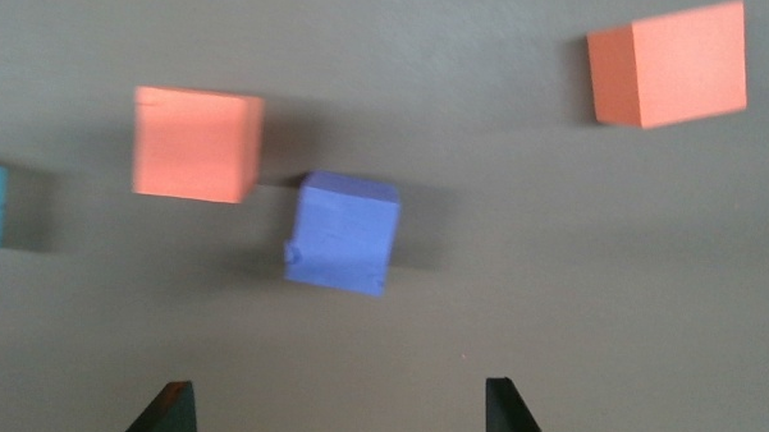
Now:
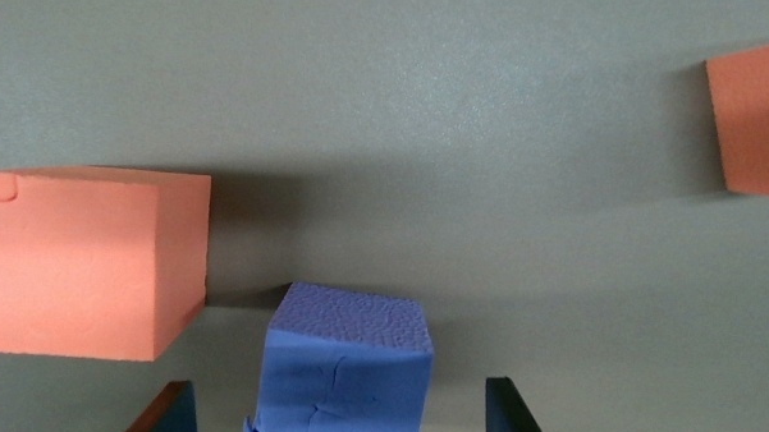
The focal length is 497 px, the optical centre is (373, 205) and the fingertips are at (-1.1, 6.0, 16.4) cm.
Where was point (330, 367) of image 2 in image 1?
[340, 211]
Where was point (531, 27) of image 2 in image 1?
[474, 6]
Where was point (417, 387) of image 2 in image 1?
[390, 224]
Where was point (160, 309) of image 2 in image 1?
[239, 174]
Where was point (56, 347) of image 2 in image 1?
[180, 192]
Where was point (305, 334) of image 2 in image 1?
[326, 190]
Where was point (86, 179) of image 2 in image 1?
[201, 94]
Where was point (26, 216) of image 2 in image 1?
[163, 114]
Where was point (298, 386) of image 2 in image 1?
[320, 222]
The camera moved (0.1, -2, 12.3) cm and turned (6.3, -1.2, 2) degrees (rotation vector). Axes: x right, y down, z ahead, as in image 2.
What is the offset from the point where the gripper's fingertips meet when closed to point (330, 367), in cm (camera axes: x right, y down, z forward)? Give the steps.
Same point in image 1: (340, 211)
Lens distortion: small
With the camera's turn undone = (340, 211) rotated by (-6.3, 1.2, -2) degrees = (351, 267)
Shift in y = 267 − 367 = -100 px
Pixels from centre = 267 − 205 = 62 px
Depth = (focal length × move down − pixels from centre × move ahead) / shift = (497 × (-2) − 62 × 12.3) / (-100) = (-994 − 762.6) / (-100) = -1756.6 / (-100) = 17.6 cm
Right of the camera = (x − centre x) × depth / focal length = (330 − 373) × 17.6 / 497 = -1.5 cm
Down from the camera = (y − centre y) × depth / focal length = (367 − 205) × 17.6 / 497 = 5.7 cm
Offset = (right, down, depth) − fingertips = (-1.5, 5.7, 17.6) − (-1.1, 6.0, 16.4) = (-0.4, -0.3, 1.2) cm
Is that point where the fingertips would close? maybe
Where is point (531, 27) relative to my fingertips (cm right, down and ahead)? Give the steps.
Same point in image 1: (474, 6)
Lens distortion: small
With the camera's turn undone = (474, 6) rotated by (-6.3, 1.2, -2) degrees = (475, 63)
Shift in x = 475 − 531 = -56 px
Pixels from centre = 475 − 373 = 102 px
Depth = (focal length × move right − pixels from centre × move ahead) / shift = (497 × 0.1 − 102 × 12.3) / (-56) = (49.7 − 1254.6) / (-56) = -1204.9 / (-56) = 21.5 cm
Right of the camera = (x − centre x) × depth / focal length = (531 − 373) × 21.5 / 497 = 6.8 cm
Down from the camera = (y − centre y) × depth / focal length = (27 − 205) × 21.5 / 497 = -7.7 cm
Offset = (right, down, depth) − fingertips = (6.8, -7.7, 21.5) − (-1.1, 6.0, 16.4) = (7.9, -13.7, 5.1) cm
Is that point where the fingertips would close? no
